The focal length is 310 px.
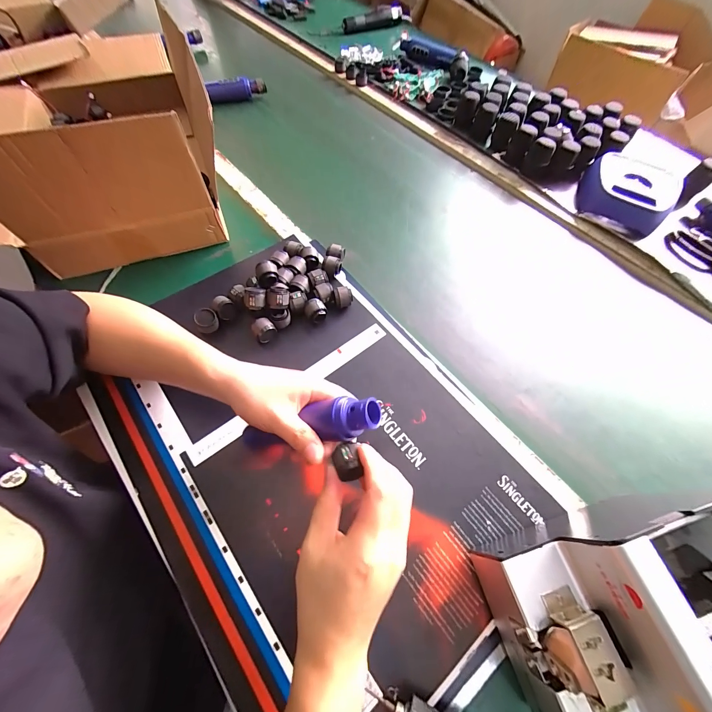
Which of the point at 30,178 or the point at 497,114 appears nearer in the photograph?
the point at 30,178

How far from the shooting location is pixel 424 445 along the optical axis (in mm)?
379

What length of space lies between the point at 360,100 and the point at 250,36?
0.549 m

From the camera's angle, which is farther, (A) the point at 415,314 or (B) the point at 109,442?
(A) the point at 415,314

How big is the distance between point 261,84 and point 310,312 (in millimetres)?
667

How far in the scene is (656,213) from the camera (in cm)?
55.2

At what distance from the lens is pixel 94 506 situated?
305mm

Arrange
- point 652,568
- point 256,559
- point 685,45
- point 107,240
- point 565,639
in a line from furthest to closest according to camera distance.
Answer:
1. point 685,45
2. point 107,240
3. point 256,559
4. point 565,639
5. point 652,568

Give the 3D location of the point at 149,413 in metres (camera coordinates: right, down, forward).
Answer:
(-0.254, 0.070, 0.383)

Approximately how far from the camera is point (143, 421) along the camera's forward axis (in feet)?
1.223

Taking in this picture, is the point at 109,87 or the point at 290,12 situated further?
the point at 290,12

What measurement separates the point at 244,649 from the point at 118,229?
526 millimetres

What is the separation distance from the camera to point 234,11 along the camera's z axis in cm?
100.3

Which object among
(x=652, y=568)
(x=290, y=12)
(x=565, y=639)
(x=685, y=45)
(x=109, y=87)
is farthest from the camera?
(x=685, y=45)

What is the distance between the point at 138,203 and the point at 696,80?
2.274 m

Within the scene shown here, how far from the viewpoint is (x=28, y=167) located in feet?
1.154

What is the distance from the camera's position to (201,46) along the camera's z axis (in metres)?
0.863

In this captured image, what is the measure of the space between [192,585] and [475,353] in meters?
0.437

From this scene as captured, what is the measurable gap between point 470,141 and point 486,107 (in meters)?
0.062

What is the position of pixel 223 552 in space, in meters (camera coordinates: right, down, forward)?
(-0.135, 0.201, 0.319)

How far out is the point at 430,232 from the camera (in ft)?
1.968

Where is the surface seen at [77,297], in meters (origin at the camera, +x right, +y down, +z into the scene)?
(-0.306, -0.065, 0.344)

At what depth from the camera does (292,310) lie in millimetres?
447
